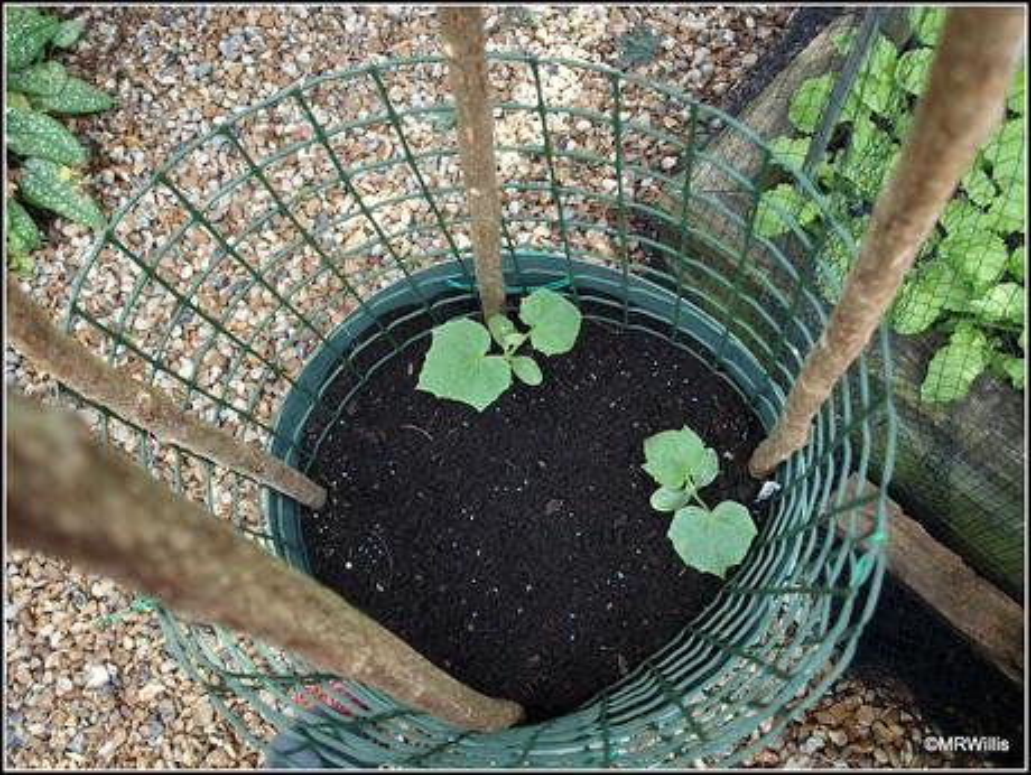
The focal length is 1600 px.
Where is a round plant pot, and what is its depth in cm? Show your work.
Location: (686, 648)
Edge pixels: (507, 263), (615, 747)
Size in the image = √((615 - 507)² + (747 - 263)²) = 496 px
Actual size ≈ 36.6 cm
Distance = focal length · actual size / size in the image = 1600 · 36.6 / 496 = 118.1 cm
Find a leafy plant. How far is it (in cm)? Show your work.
Location: (489, 370)
Edge pixels: (418, 388), (579, 312)
Size in the image = √((579 - 418)² + (388 - 312)²) = 178 px
Actual size ≈ 13.2 cm
Distance = focal length · actual size / size in the image = 1600 · 13.2 / 178 = 118.7 cm
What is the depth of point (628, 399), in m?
1.230
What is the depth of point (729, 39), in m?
1.418
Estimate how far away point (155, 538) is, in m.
0.725
